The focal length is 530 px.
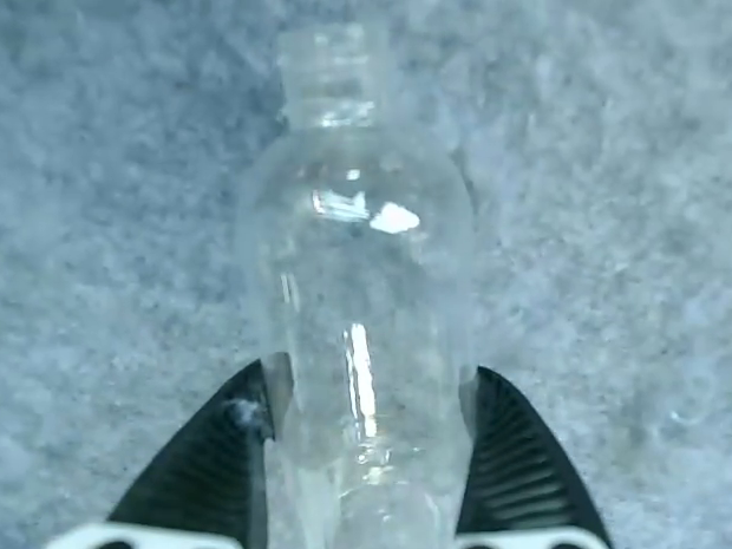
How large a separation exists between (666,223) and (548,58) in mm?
43

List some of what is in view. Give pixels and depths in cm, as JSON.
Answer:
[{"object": "uncapped bottle", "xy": [364, 263], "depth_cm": 11.1}]

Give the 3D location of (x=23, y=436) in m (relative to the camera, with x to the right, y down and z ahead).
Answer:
(-0.092, 0.043, 0.146)

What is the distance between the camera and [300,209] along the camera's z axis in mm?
108

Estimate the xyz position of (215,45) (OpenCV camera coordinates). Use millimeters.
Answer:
(-29, -44, 103)

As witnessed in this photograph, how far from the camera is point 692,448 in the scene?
0.134 meters

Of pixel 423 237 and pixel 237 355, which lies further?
pixel 237 355

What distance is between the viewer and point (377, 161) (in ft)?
0.339

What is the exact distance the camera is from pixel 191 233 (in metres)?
0.119

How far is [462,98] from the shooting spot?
104mm

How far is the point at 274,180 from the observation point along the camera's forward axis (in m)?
0.109

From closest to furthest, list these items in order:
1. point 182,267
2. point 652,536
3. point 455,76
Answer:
point 455,76 < point 182,267 < point 652,536

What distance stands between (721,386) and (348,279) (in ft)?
0.307

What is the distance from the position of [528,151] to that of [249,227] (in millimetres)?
60

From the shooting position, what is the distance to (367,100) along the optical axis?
10.0 cm

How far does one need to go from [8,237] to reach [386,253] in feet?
0.279

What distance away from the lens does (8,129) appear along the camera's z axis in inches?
4.40
